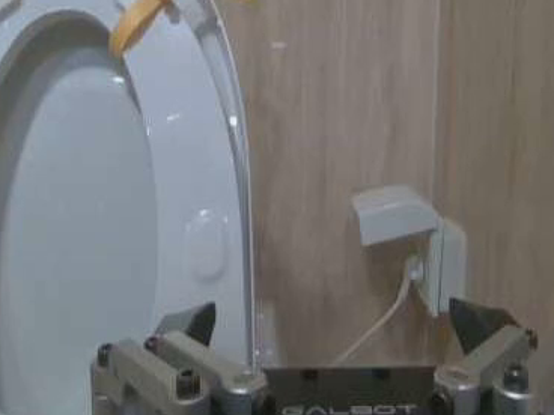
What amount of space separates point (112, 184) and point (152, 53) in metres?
0.116

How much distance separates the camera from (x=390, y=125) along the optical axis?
2.463ft

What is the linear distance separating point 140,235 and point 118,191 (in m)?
0.042

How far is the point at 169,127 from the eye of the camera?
1.564 feet

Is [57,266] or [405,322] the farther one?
[405,322]

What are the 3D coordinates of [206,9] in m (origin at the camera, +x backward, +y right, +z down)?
(-0.490, -0.070, -0.151)

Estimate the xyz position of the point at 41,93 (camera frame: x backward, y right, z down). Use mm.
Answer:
(-524, -246, -90)

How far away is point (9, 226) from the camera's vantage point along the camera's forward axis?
1.714ft

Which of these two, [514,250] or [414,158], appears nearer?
[514,250]

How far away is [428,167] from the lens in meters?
0.750

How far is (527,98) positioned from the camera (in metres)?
0.512

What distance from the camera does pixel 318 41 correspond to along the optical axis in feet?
2.463

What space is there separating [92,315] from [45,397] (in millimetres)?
71

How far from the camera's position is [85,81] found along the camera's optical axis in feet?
1.735

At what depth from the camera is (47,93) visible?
1.729 ft

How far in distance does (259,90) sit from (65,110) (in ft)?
1.008

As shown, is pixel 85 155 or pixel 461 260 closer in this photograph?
pixel 85 155

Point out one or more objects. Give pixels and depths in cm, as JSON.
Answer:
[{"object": "wall socket", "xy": [432, 268], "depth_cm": 67.7}]
